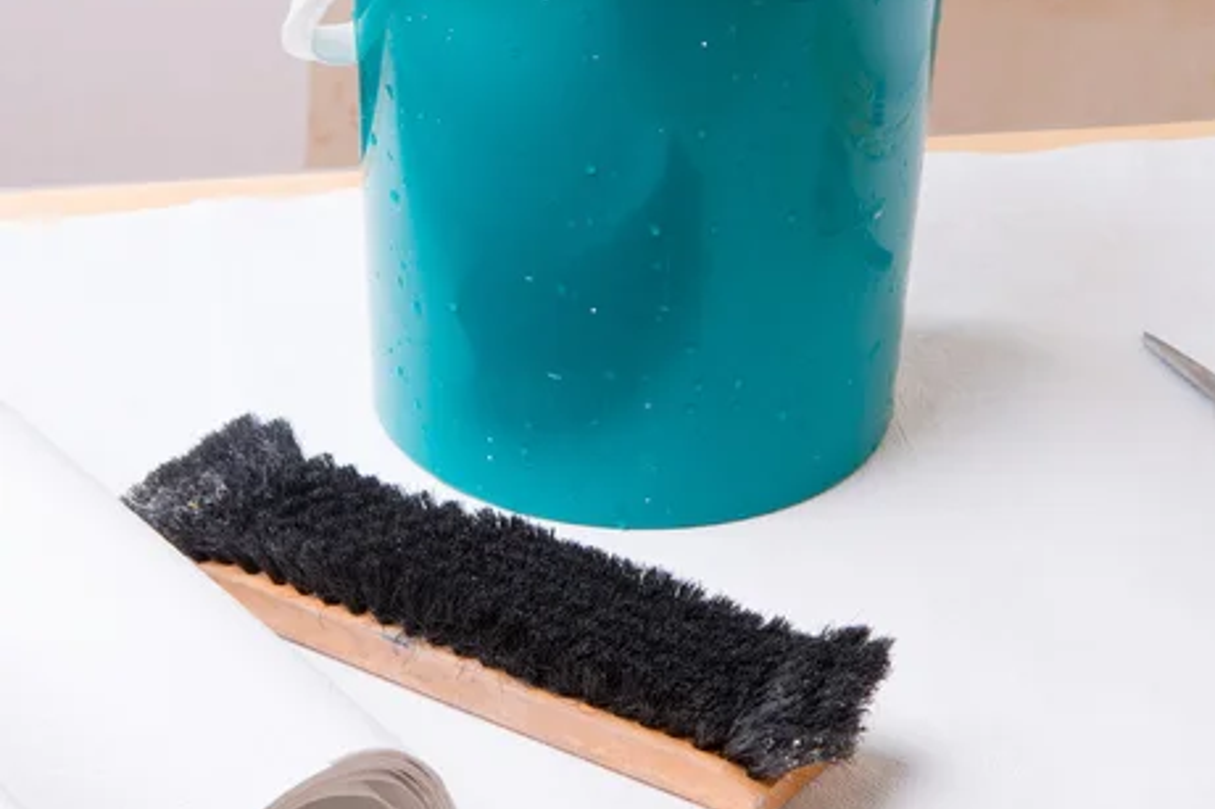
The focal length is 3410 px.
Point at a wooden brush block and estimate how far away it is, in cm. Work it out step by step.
Location: (509, 699)
Edges: (204, 567), (784, 805)
Size in pixels = √((784 − 204)² + (805 − 567)²) = 627 px
Physical size ≈ 23.8 cm
Depth = focal length × physical size ÷ size in pixels = 3410 × 23.8 ÷ 627 = 129.4 cm
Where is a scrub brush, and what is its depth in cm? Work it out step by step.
Location: (517, 620)
Edges: (143, 483), (855, 747)
Size in pixels = √((855 − 143)² + (747 − 483)²) = 759 px
Physical size ≈ 29.2 cm
Depth = focal length × physical size ÷ size in pixels = 3410 × 29.2 ÷ 759 = 131.2 cm
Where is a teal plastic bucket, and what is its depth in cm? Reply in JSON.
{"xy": [628, 90], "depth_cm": 132.8}
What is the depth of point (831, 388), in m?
1.436
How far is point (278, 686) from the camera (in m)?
1.173
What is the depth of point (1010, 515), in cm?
144.0
